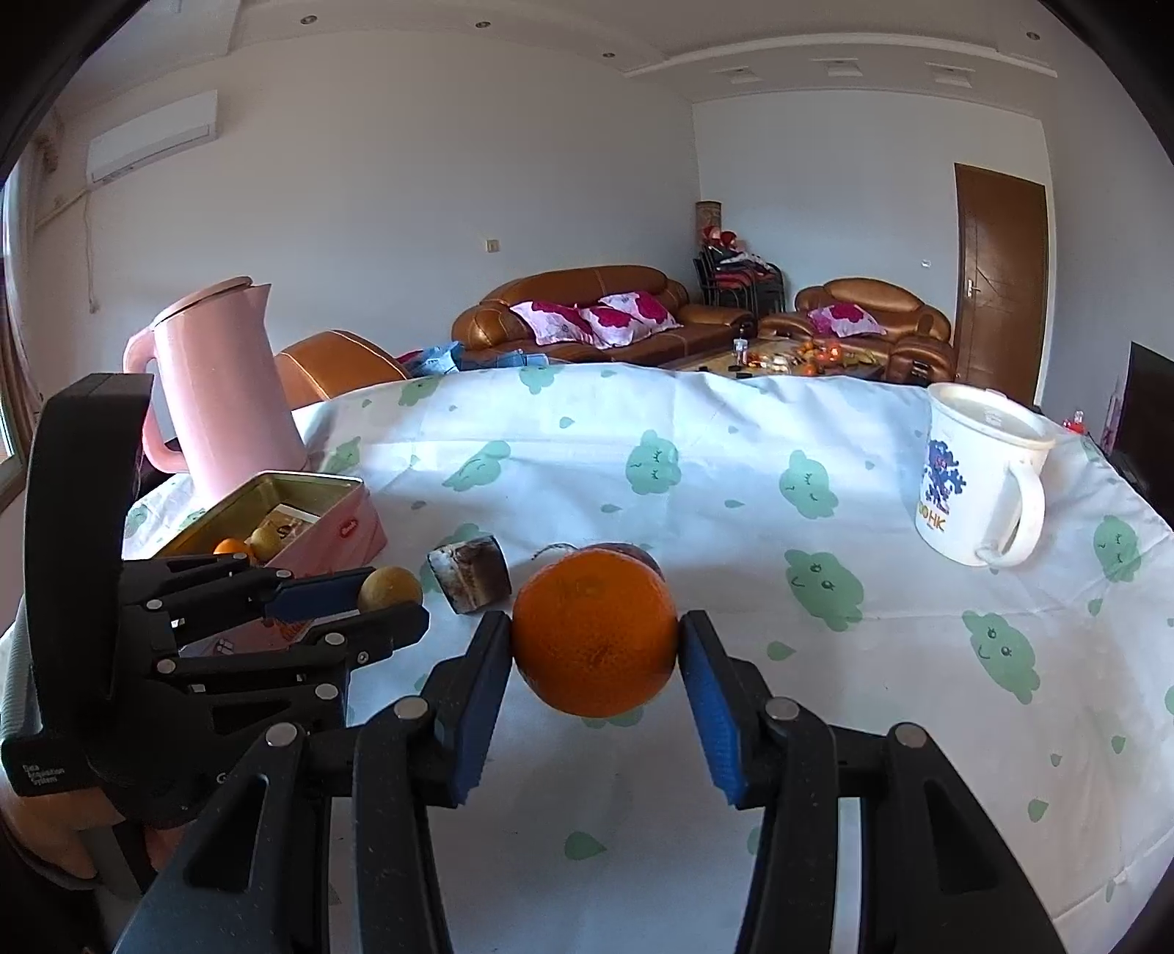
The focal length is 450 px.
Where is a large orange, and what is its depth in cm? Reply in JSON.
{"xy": [593, 617], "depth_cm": 10.6}
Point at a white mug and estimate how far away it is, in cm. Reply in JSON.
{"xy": [963, 498], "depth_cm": 20.3}
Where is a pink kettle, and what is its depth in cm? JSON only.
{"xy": [234, 405], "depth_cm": 31.9}
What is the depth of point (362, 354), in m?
1.254
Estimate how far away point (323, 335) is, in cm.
130.6
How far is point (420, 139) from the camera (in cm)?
193.2
